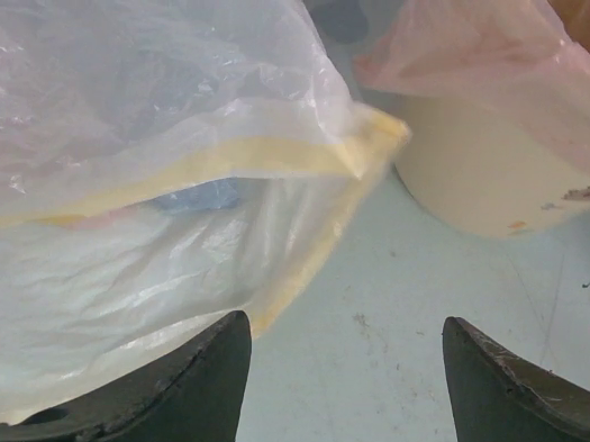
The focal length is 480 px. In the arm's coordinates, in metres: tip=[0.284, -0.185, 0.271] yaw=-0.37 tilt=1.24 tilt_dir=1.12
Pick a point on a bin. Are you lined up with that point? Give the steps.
Bin: at (481, 181)
Spot straight below the gripper: (277, 403)
Offset right in the picture ≈ 0.145 m
Offset up in the picture ≈ 0.161 m
Picture right, in the arm's axes = (cos(yaw), sin(yaw)) = (cos(-0.37), sin(-0.37)) = (0.932, -0.362)
Picture up, in the arm's axes = (-sin(yaw), cos(yaw)) = (0.362, 0.932)
Move = offset right × picture right + offset up × picture up = 0.145 × (0.932, -0.362) + 0.161 × (0.362, 0.932) = (0.193, 0.098) m
Target = tip + move = (0.284, -0.185) + (0.193, 0.098) = (0.477, -0.087) m
Distance to move = √(0.193² + 0.098²) = 0.216 m
Lined up (within 0.02 m)? 0.216 ≥ 0.02, so no
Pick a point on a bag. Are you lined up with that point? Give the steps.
Bag: at (543, 79)
Spot straight below the gripper: (277, 403)
Offset right in the picture ≈ 0.115 m
Offset up in the picture ≈ 0.146 m
Picture right, in the arm's axes = (cos(yaw), sin(yaw)) = (cos(-0.37), sin(-0.37)) = (0.932, -0.362)
Picture up, in the arm's axes = (-sin(yaw), cos(yaw)) = (0.362, 0.932)
Move = offset right × picture right + offset up × picture up = 0.115 × (0.932, -0.362) + 0.146 × (0.362, 0.932) = (0.160, 0.094) m
Target = tip + move = (0.284, -0.185) + (0.160, 0.094) = (0.444, -0.091) m
Distance to move = √(0.160² + 0.094²) = 0.186 m
Lined up (within 0.02 m)? 0.186 ≥ 0.02, so no
